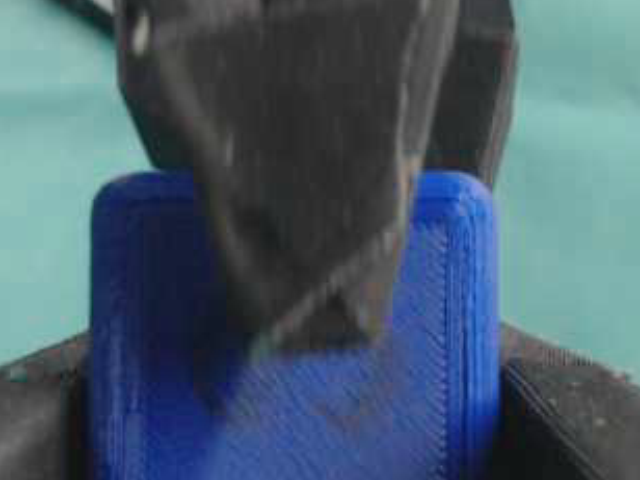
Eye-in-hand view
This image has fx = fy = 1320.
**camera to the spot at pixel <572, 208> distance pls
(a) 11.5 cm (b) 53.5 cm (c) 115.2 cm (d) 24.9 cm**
(b)

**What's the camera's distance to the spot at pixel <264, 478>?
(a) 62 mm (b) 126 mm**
(b)

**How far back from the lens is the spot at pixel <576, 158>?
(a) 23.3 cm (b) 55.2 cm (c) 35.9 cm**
(b)

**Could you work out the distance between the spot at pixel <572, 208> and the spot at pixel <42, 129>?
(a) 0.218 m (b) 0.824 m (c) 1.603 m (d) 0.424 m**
(a)

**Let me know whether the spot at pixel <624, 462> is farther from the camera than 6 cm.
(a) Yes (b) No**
(a)

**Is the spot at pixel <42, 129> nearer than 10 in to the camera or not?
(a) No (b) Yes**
(a)

